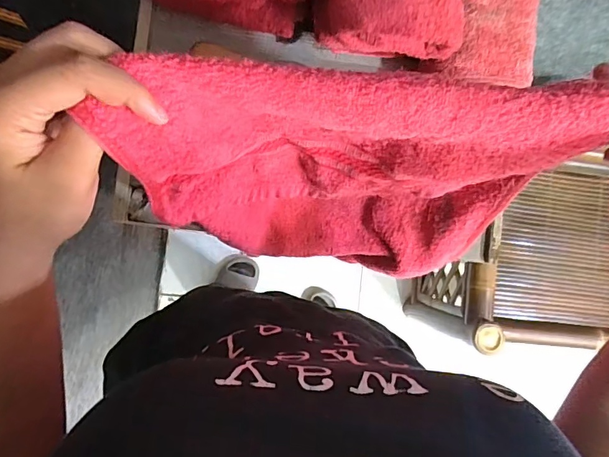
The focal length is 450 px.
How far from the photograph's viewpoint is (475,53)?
0.43 m

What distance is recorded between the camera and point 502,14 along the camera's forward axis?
0.44 m

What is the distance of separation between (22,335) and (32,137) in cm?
11.9

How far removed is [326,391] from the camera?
209mm

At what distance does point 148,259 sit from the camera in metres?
1.17

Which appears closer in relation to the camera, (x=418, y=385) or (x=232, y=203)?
(x=418, y=385)

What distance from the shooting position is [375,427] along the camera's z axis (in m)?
0.19

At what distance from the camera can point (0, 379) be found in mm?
254

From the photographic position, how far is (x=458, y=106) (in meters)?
0.22

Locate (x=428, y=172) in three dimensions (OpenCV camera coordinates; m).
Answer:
(0.081, -0.036, 0.291)

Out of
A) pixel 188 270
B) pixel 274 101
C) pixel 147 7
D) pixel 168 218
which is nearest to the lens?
pixel 274 101

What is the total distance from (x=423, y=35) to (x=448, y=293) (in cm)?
82.3

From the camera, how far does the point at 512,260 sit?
3.719 feet

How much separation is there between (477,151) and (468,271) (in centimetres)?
77.1

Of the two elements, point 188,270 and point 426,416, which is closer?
point 426,416

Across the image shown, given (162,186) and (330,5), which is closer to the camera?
(162,186)

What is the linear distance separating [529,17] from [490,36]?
0.05 meters

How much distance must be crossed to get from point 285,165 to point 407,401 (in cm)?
19.5

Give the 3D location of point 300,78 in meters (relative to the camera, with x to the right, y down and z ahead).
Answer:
(-0.002, -0.073, 0.219)

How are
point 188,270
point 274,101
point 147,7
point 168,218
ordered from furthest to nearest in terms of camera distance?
point 188,270 → point 147,7 → point 168,218 → point 274,101

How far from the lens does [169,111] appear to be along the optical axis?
0.23 m

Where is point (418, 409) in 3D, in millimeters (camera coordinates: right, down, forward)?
(52, 82, 204)

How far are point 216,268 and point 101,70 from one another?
1126 mm
